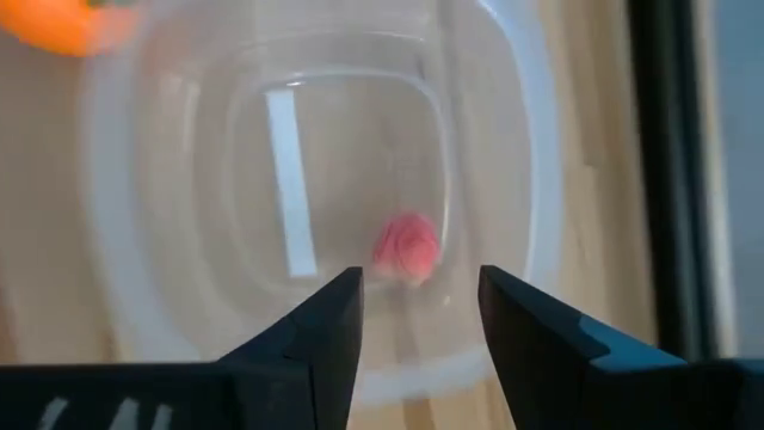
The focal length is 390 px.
Going 4.1 centimeters along the direction the fingers point: short of the small pink wrinkled fruit at 407,249 still? Write 1 for yes and 0 for no.
=> 1
